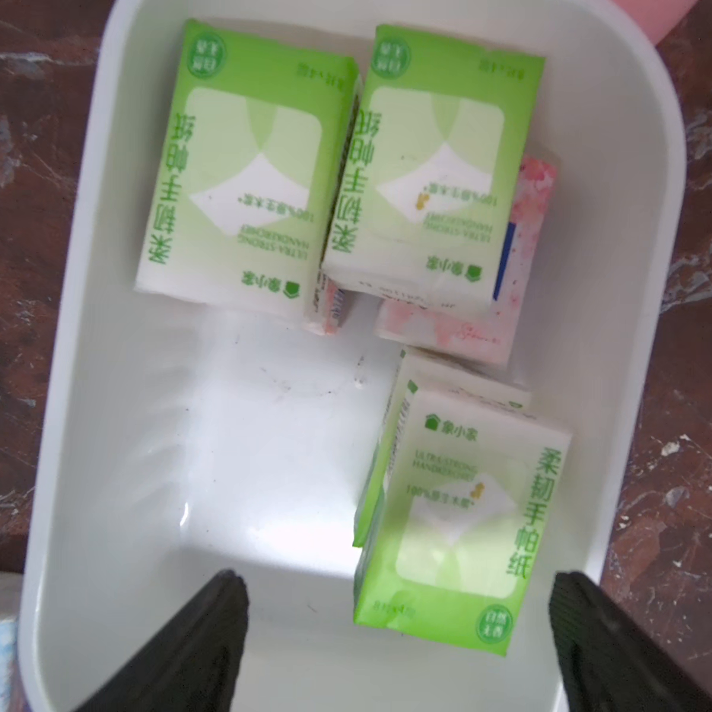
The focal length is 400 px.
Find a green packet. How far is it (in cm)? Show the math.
Position in the image: (263, 105)
Opposite edges: (161, 154), (335, 190)
Span in pixels = √((335 - 161)² + (190 - 154)²) = 178 px
Actual span ≈ 5.0 cm
Distance = focal length · actual span / span in pixels = 400 · 5.0 / 178 = 11.2 cm
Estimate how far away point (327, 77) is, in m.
0.113
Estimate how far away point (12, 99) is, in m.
0.163
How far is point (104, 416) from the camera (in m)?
0.122
